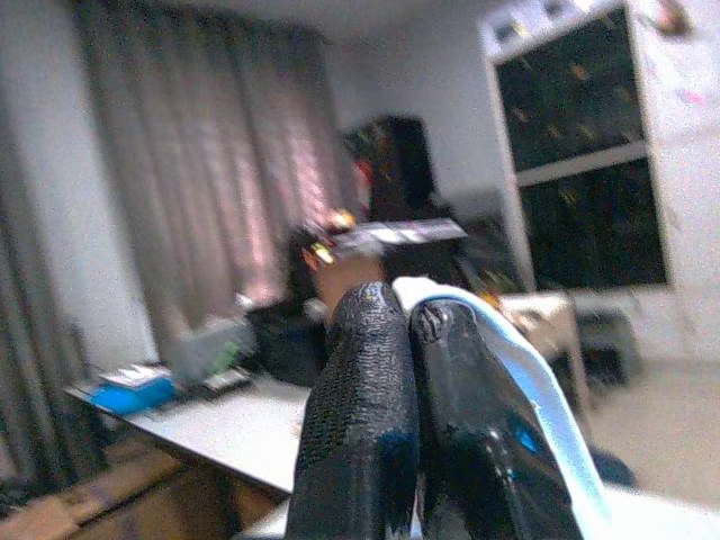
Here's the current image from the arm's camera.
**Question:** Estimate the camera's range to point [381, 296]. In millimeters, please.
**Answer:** Along the camera's viewing axis, point [381, 296] is 85 millimeters out.

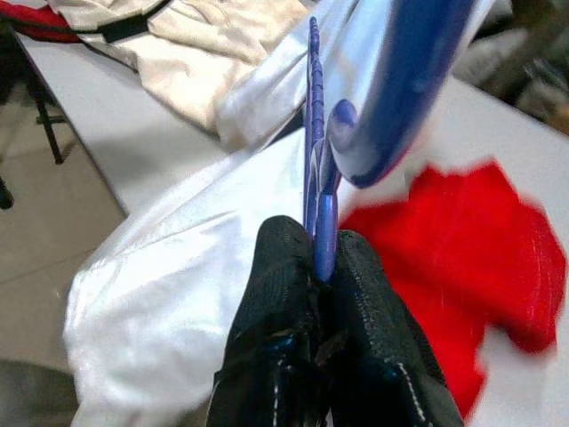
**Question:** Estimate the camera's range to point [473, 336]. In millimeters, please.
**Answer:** Along the camera's viewing axis, point [473, 336] is 304 millimeters out.

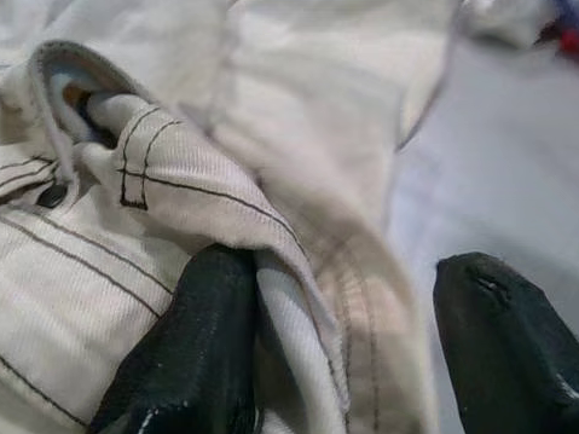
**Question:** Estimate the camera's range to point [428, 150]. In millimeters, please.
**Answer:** Along the camera's viewing axis, point [428, 150] is 218 millimeters out.

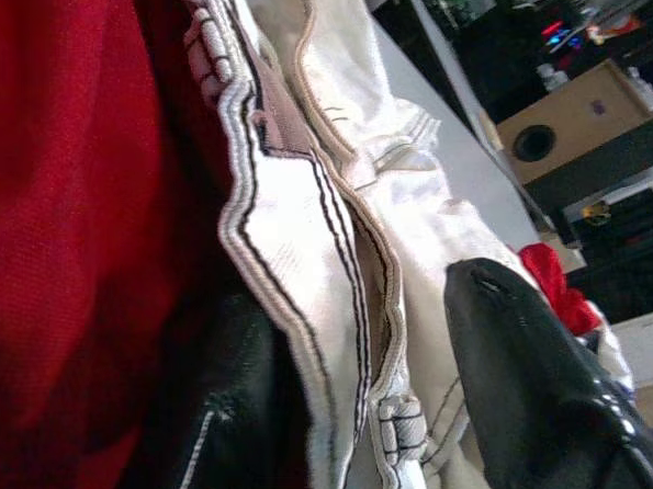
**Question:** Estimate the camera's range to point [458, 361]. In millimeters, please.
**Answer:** Along the camera's viewing axis, point [458, 361] is 91 millimeters out.

